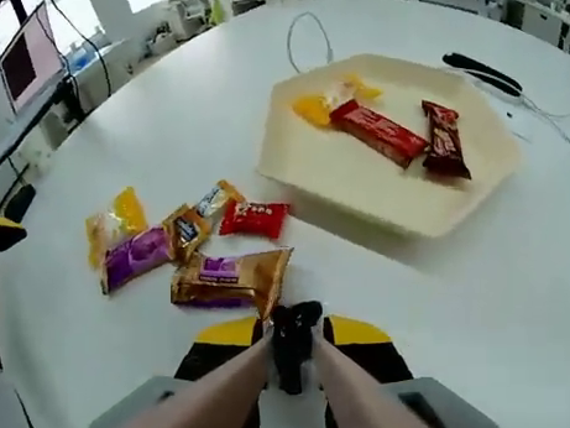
estimated depth of the brown packet at x=230, y=277:
139 mm
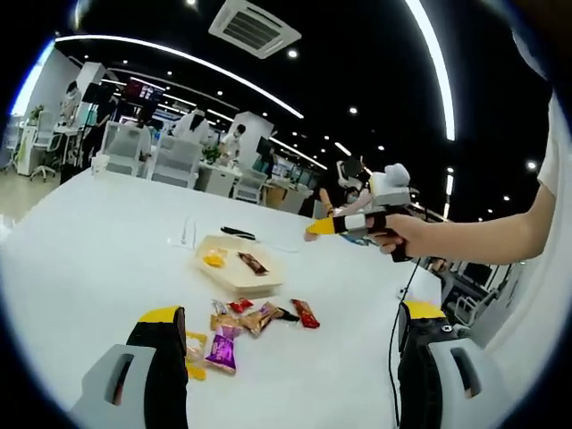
estimated depth of the loose wrapped snacks at x=256, y=320:
261 mm
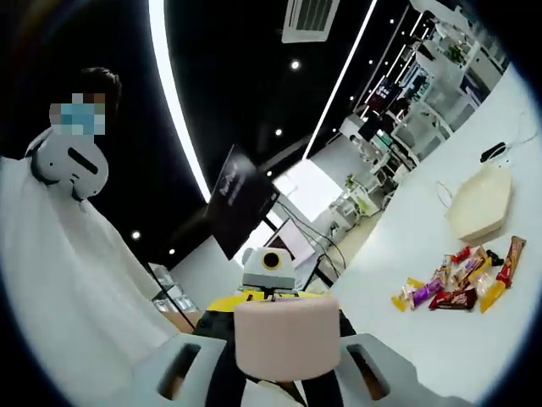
estimated depth of the spot at pixel x=200, y=249:
4360 mm
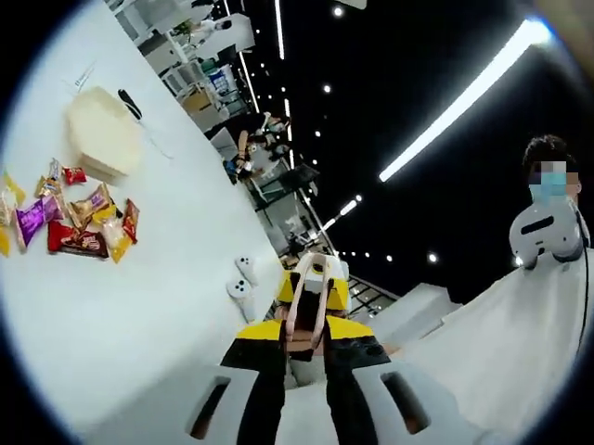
estimated depth of the spot at pixel x=207, y=95:
3188 mm
